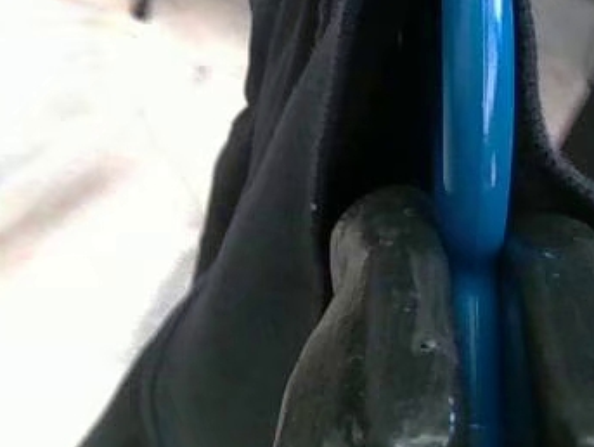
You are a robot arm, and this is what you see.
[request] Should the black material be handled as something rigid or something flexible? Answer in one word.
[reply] Flexible
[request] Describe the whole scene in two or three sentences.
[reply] Two dark, worn gripper fingers are on either side of a glossy blue object that widens toward the top of the view. Black fabric hangs around and behind it. The background on the left is bright, washed out and blurry.
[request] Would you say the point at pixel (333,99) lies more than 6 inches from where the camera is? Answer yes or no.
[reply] No
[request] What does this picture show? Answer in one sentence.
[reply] A close-up of dark gripper fingers around a shiny blue rod-like object, with black fabric around it.
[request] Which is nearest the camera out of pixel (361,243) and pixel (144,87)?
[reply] Pixel (361,243)
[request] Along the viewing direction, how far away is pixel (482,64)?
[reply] Roughly 3.1 inches
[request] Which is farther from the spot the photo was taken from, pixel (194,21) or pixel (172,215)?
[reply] Pixel (194,21)
